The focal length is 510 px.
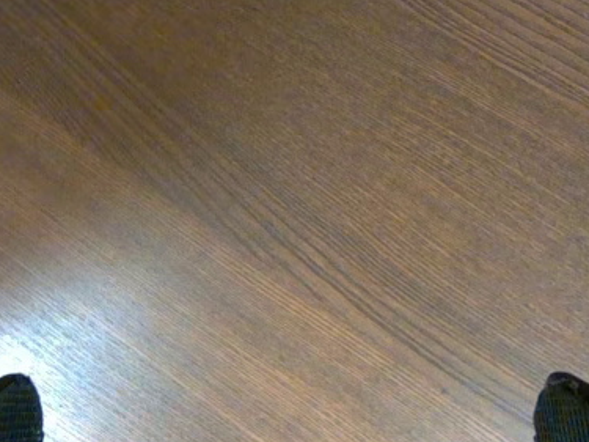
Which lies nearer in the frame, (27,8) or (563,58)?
(563,58)

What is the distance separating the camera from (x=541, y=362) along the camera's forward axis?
11.47 inches

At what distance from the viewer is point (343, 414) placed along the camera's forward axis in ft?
1.044

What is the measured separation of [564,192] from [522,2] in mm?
107

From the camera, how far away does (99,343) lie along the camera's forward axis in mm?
349

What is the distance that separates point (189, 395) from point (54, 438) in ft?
0.372

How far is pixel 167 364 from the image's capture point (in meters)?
0.339

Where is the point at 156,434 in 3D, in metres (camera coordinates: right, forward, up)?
(-0.094, 0.347, -0.145)

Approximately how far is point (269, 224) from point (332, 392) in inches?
4.40

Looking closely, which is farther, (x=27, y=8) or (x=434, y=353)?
(x=27, y=8)

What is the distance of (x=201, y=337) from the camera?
0.332 meters

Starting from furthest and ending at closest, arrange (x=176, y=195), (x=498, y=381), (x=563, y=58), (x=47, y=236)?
(x=47, y=236) > (x=176, y=195) > (x=498, y=381) > (x=563, y=58)

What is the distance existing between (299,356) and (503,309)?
0.125 metres

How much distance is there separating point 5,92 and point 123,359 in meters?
0.199

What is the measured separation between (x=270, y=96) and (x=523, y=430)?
0.811 ft

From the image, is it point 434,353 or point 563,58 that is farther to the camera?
point 434,353

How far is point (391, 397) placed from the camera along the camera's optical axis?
12.24 inches

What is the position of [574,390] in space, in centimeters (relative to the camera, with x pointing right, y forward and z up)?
(4.7, 8.4, -2.8)

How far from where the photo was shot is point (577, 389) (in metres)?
0.084

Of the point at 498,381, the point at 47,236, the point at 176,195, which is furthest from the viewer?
the point at 47,236

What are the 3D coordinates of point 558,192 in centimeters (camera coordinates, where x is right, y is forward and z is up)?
(14.6, 28.1, 1.6)

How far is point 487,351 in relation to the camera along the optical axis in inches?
11.69

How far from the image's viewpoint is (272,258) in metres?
0.318
